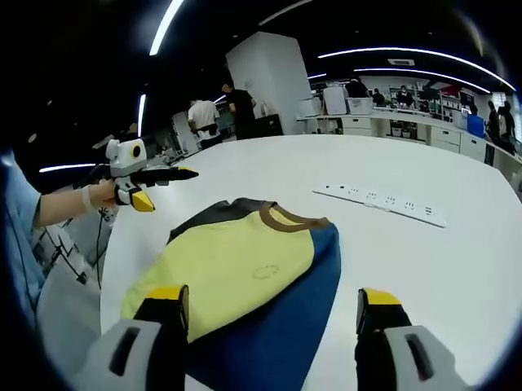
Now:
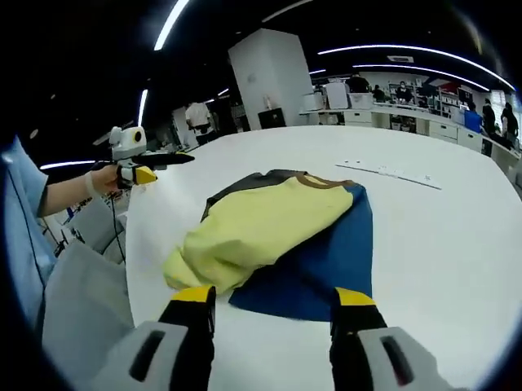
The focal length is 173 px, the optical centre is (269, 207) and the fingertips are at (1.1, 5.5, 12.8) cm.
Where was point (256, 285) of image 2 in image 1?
[203, 353]
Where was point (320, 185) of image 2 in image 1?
[283, 225]
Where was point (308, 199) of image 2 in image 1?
[267, 246]
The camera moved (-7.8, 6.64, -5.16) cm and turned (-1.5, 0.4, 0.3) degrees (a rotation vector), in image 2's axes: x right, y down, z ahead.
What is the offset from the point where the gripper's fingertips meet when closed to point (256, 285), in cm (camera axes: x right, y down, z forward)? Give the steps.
In image 1: (203, 353)
Lens distortion: too large to triangulate
Depth by eye ≈ 19.0 cm
Right of the camera ≈ -1.5 cm
Down from the camera ≈ 9.2 cm
Offset = (right, down, depth) - fingertips = (-1.5, 9.2, 19.0) - (1.1, 5.5, 12.8) = (-2.6, 3.7, 6.2) cm
If I closed now, would that point be between the fingertips? no
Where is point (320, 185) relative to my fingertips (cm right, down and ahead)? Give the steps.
In image 1: (283, 225)
Lens distortion: small
With the camera's turn undone = (283, 225) rotated by (1.5, -0.4, -0.3) degrees = (282, 220)
Parallax in x = 282 - 320 = -38 px
Pixels from centre = 282 - 269 = 13 px
Depth = (focal length × move right - pixels from centre × move ahead) / parallax = (173 × (-7.8) - 13 × (-5.16)) / (-38) = (-1349.4 - (-67.08)) / (-38) = -1282.32 / (-38) = 33.7 cm
Right of the camera ≈ 10.2 cm
Down from the camera ≈ -4.6 cm
Offset = (right, down, depth) - fingertips = (10.2, -4.6, 33.7) - (1.1, 5.5, 12.8) = (9.1, -10.1, 20.9) cm
If I closed now, would that point be between the fingertips? no
